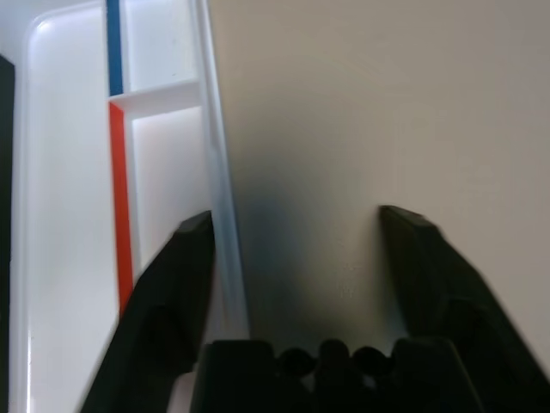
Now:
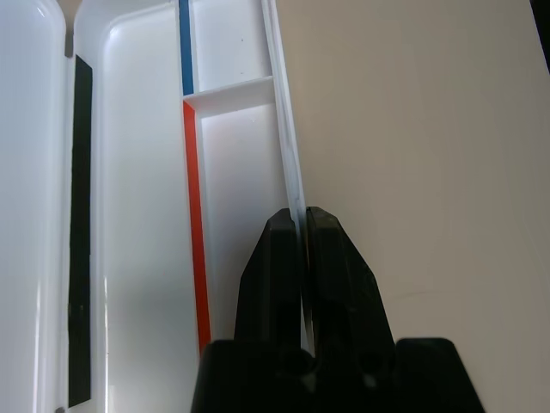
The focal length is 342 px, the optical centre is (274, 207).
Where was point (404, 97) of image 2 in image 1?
out of view
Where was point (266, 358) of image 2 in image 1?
on the gripper
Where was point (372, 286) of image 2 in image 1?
on the gripper
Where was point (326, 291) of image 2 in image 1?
on the gripper
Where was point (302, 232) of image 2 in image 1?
on the gripper
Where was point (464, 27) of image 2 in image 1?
out of view
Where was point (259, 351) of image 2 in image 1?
on the gripper
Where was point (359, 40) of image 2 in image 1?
out of view
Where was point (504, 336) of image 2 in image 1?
out of view
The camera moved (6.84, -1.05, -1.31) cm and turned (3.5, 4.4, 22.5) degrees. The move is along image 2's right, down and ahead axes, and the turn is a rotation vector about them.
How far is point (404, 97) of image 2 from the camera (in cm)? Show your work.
Same point in image 1: out of view, so can't triangulate
Depth by eye ≈ 13.8 cm
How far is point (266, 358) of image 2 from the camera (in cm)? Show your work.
Same point in image 1: it moves with the camera, so can't triangulate
Depth by eye ≈ 6.2 cm
